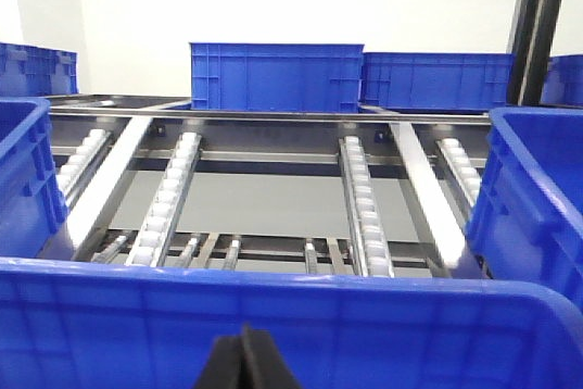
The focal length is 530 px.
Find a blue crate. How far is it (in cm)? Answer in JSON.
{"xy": [253, 77], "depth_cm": 136.9}
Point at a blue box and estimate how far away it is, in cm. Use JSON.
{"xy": [401, 82], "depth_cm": 165.8}
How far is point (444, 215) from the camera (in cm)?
72.8
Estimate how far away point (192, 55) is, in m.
1.365
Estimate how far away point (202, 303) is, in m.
0.379
